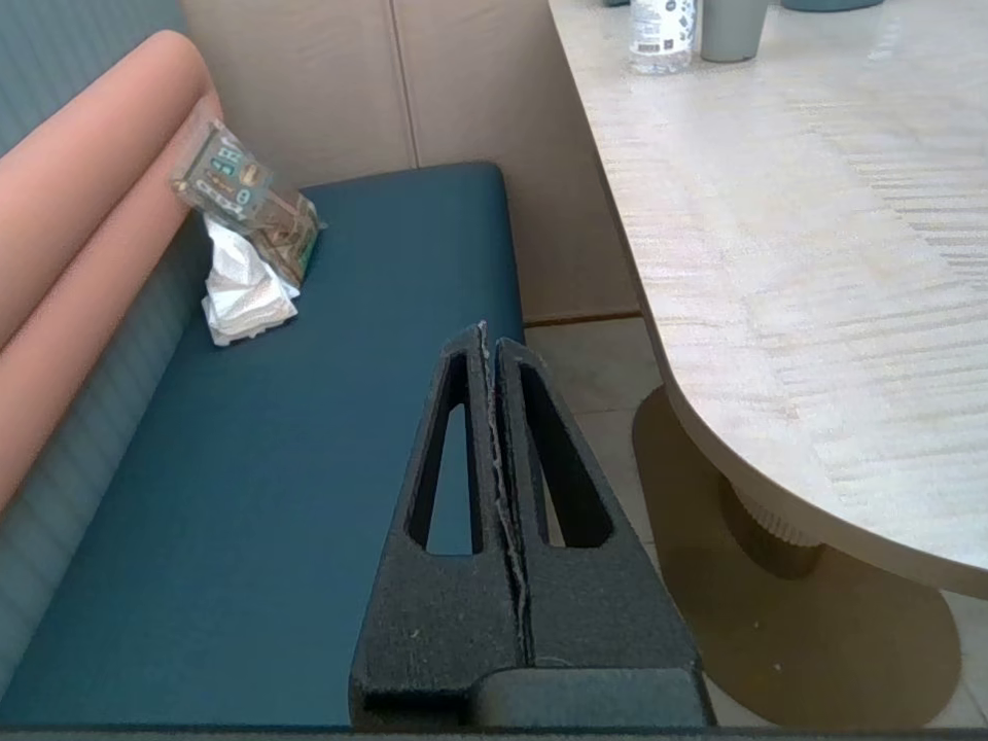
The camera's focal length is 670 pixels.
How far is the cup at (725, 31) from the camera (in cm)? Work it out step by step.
True size: about 6.3 cm
Opposite edges: (702, 31), (761, 31)
Size in pixels = 761 - 702 = 59 px
Distance = focal length * true size / size in pixels = 670 * 6.3 / 59 = 71.5 cm
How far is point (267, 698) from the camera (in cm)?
59.9
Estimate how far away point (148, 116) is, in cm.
96.9
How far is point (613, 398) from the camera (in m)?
1.496
